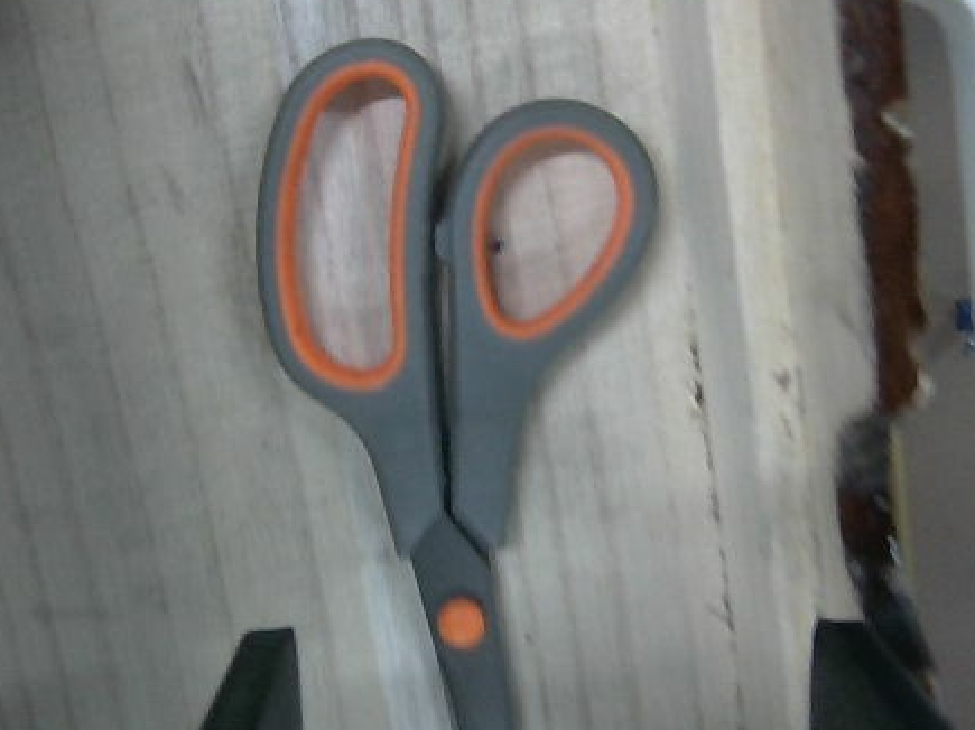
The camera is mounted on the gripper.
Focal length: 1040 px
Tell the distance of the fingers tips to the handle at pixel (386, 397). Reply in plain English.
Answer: Estimated at 0.067 metres.
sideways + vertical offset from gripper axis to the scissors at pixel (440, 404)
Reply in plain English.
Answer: You'd go 0.019 metres left and 0.029 metres up.
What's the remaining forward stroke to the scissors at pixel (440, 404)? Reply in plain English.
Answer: Still 0.055 metres.
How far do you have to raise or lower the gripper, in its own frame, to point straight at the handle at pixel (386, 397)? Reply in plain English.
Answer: It's 0.031 metres up.
